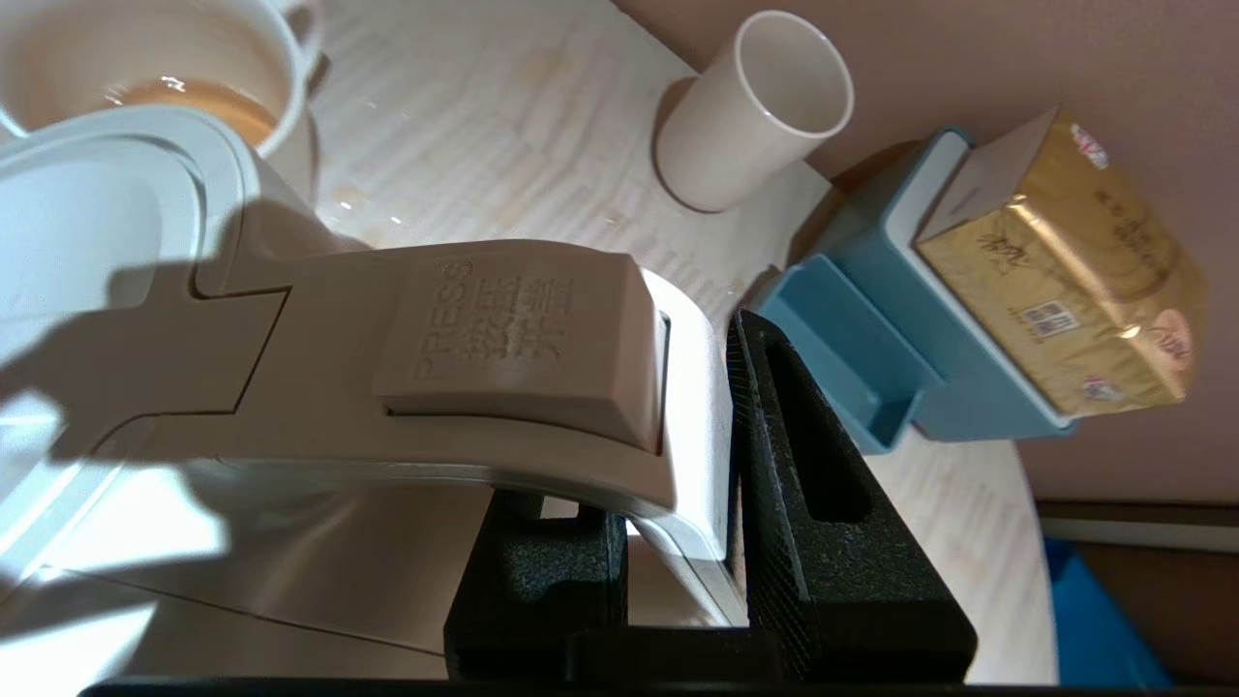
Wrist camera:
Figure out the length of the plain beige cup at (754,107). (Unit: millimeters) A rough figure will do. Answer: 117 millimeters
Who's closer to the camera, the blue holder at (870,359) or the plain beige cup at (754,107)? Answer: The plain beige cup
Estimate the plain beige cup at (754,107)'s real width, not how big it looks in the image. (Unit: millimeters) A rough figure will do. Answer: 65 millimeters
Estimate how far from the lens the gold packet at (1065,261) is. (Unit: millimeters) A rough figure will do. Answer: 289 millimeters
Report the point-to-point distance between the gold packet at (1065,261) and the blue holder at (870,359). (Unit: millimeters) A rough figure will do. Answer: 122 millimeters
